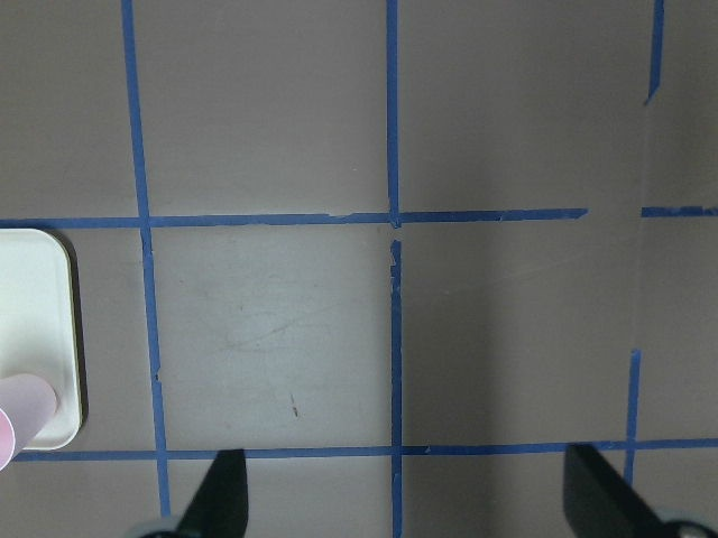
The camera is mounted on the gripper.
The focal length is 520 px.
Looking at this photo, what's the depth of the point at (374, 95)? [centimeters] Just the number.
48.3
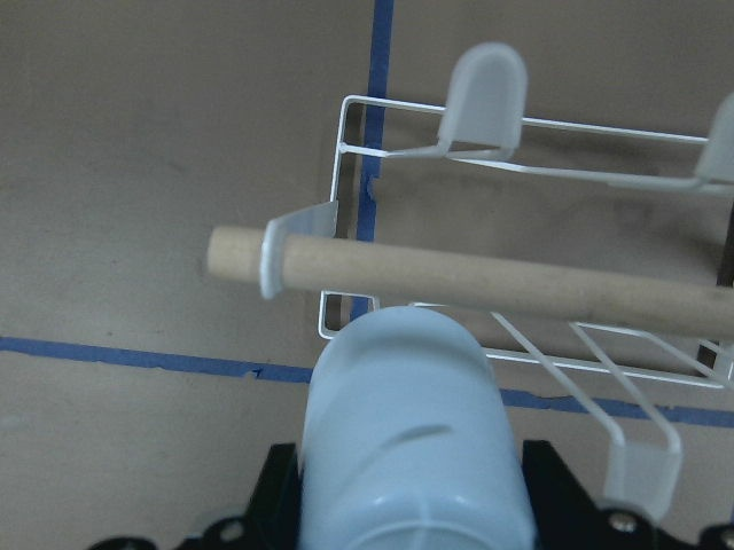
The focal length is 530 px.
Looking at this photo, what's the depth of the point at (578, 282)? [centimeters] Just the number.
12.7
